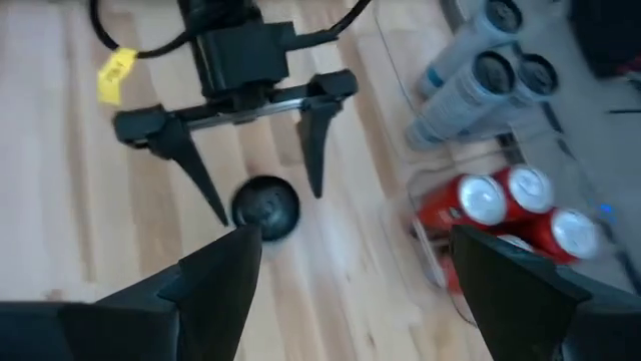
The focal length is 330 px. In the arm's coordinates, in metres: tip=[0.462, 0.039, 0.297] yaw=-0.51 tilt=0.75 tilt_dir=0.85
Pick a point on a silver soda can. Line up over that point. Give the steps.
Silver soda can: pixel (537, 78)
Going straight down, the gripper lands at: (287, 286)
Error right in the image ≈ 0.255 m
Error up in the image ≈ 0.216 m
Image right, in the arm's axes = (cos(yaw), sin(yaw)) = (cos(-0.51), sin(-0.51)) = (0.873, -0.488)
Image up, in the arm's axes = (-sin(yaw), cos(yaw)) = (0.488, 0.873)
Move = error right × image right + error up × image up = 0.255 × (0.873, -0.488) + 0.216 × (0.488, 0.873) = (0.328, 0.064) m
Goal = tip + move = (0.462, 0.039) + (0.328, 0.064) = (0.790, 0.103) m
Length of the move = √(0.328² + 0.064²) = 0.334 m
Already lined up (within 0.02 m)? 0.334 ≥ 0.02, so no
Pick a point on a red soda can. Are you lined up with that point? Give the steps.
Red soda can: pixel (562, 234)
Going straight down, the gripper lands at: (287, 286)
Error right in the image ≈ 0.281 m
Error up in the image ≈ 0.051 m
Image right, in the arm's axes = (cos(yaw), sin(yaw)) = (cos(-0.51), sin(-0.51)) = (0.873, -0.488)
Image up, in the arm's axes = (-sin(yaw), cos(yaw)) = (0.488, 0.873)
Move = error right × image right + error up × image up = 0.281 × (0.873, -0.488) + 0.051 × (0.488, 0.873) = (0.270, -0.093) m
Goal = tip + move = (0.462, 0.039) + (0.270, -0.093) = (0.732, -0.054) m
Length of the move = √(0.270² + (-0.093)²) = 0.286 m
Lined up (within 0.02 m)? 0.286 ≥ 0.02, so no
